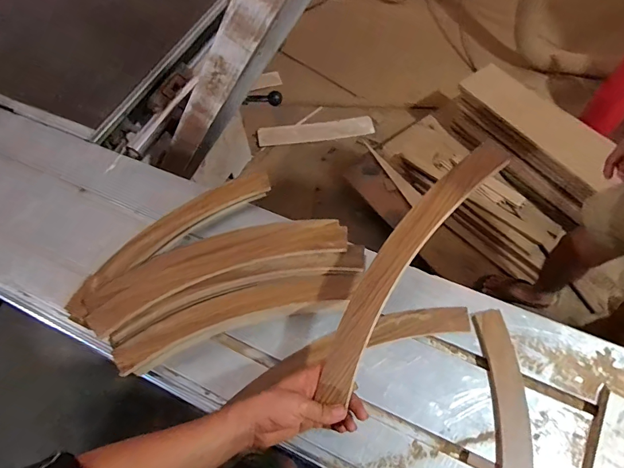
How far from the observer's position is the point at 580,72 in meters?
2.15

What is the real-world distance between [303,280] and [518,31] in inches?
81.66

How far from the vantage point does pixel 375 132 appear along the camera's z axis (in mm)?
2058

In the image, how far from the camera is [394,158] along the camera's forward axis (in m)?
1.87

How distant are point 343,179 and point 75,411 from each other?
142.5cm

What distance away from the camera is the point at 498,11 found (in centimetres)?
208.8

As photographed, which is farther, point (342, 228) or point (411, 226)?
point (342, 228)

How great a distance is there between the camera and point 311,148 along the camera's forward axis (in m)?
2.07

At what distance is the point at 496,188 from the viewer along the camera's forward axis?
5.503ft

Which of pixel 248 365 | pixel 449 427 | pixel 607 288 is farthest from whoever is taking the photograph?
pixel 607 288

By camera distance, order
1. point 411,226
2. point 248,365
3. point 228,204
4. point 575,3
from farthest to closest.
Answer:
point 575,3
point 228,204
point 248,365
point 411,226

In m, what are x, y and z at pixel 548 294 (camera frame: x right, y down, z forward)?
(0.792, 0.203, 1.338)

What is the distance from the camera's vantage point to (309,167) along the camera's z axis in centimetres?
202.8

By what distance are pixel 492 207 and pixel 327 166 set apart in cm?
79.6

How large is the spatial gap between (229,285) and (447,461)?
443 mm

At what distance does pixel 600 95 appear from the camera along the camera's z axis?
184.8 centimetres

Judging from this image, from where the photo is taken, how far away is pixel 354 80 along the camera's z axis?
246.0 centimetres

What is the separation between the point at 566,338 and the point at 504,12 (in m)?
1.98

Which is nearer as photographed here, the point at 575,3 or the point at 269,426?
the point at 269,426

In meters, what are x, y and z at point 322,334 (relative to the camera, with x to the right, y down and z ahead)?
(0.018, 0.180, 0.714)

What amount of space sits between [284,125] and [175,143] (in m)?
1.23

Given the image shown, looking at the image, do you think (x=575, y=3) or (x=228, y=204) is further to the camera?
(x=575, y=3)

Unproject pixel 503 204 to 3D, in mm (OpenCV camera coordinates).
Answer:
(803, -124, 1673)
